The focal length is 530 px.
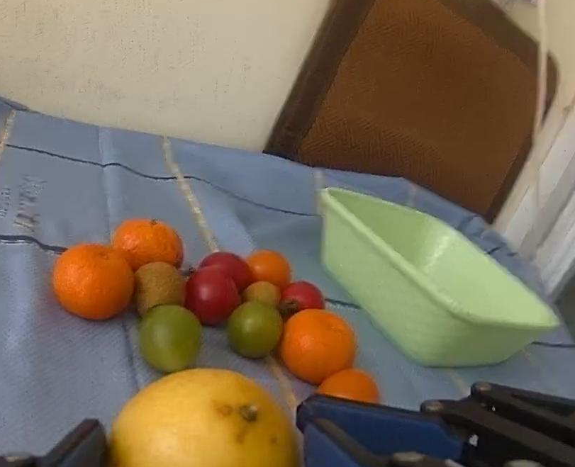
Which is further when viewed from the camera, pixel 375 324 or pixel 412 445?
pixel 375 324

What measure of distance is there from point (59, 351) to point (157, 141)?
358 millimetres

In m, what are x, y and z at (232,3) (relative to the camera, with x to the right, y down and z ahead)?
(-0.049, -0.239, 0.507)

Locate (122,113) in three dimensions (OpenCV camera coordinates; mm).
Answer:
(-169, -130, 526)

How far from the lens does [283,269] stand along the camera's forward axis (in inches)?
12.70

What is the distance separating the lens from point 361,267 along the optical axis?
37.7 cm

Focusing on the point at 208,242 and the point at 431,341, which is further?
the point at 208,242

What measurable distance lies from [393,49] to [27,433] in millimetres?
536

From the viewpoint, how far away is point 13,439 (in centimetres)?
15.8

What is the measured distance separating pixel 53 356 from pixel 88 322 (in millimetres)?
32

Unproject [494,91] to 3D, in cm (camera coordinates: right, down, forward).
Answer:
(27.5, -19.2, 64.5)

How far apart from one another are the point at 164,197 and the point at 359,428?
0.292 metres

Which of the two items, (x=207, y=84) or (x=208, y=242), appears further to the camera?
(x=207, y=84)

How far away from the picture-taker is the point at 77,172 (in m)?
0.395

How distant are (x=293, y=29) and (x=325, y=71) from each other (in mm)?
57

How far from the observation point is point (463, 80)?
619 millimetres

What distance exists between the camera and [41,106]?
1.605 ft

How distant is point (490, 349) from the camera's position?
360 millimetres

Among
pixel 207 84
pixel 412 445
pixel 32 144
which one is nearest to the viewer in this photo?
pixel 412 445

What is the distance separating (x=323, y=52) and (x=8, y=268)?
1.355 ft

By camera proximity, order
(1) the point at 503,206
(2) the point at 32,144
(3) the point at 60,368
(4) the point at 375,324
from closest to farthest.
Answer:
(3) the point at 60,368, (4) the point at 375,324, (2) the point at 32,144, (1) the point at 503,206

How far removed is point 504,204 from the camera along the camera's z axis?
0.774 metres

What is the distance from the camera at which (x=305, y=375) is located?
0.861ft
